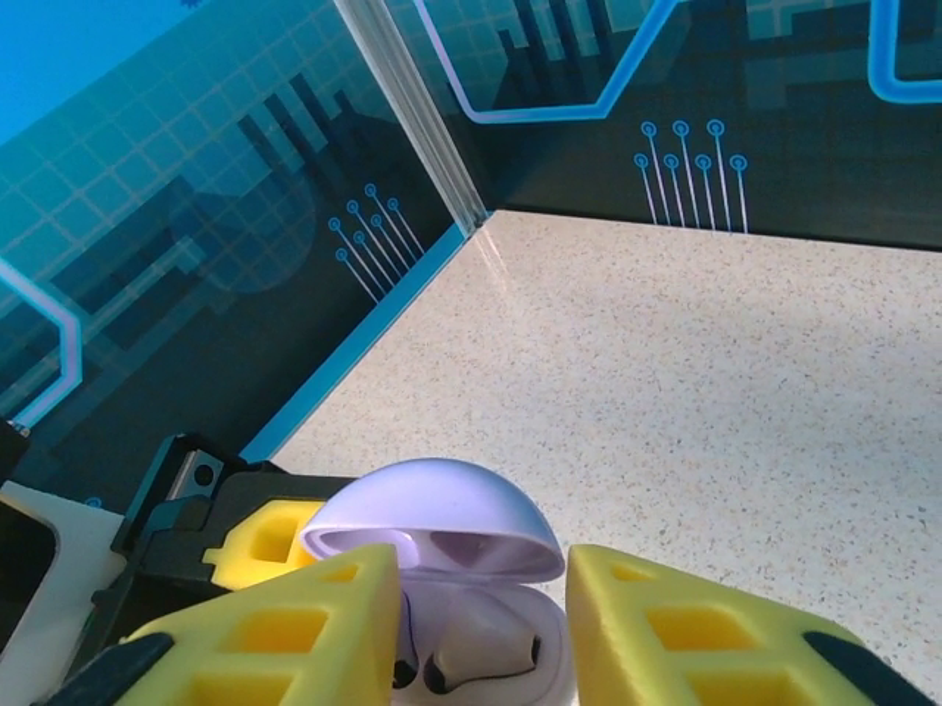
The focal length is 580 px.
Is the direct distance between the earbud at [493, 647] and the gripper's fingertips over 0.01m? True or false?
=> True.
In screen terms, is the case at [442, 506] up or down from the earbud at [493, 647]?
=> up
